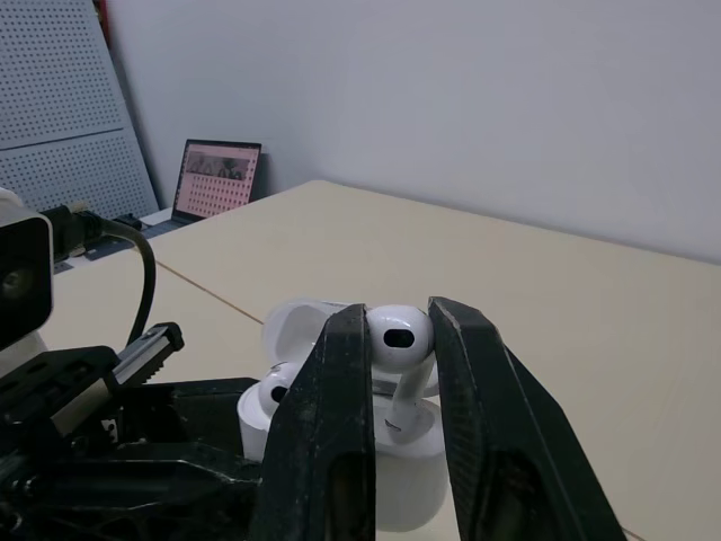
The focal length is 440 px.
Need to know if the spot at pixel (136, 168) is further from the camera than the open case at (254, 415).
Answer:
Yep.
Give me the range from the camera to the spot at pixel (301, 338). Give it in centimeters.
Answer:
About 13 centimeters.
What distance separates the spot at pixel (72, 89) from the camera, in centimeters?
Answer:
Its depth is about 102 centimeters.
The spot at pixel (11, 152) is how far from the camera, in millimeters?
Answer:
It's roughly 973 millimeters from the lens.
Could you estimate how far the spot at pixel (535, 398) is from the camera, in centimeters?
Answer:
I'd estimate 7 centimeters.
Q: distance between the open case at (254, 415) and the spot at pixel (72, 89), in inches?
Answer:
About 48 inches apart.
